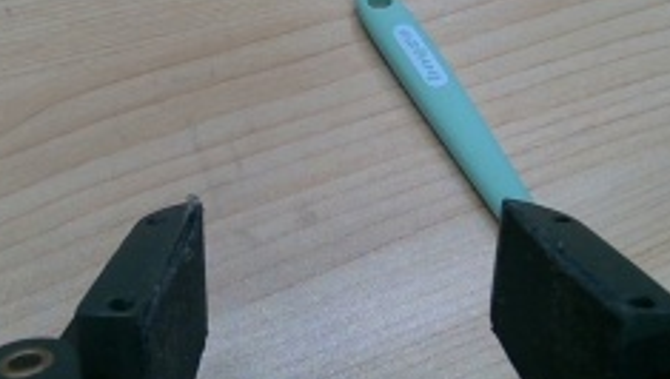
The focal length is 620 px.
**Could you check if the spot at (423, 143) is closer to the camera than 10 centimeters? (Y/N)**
N

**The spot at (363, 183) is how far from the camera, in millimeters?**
169

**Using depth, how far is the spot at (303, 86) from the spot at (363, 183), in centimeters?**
3.6

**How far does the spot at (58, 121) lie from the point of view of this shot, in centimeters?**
16.9

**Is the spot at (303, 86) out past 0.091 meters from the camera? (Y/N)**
Y

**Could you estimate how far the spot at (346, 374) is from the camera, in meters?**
0.144

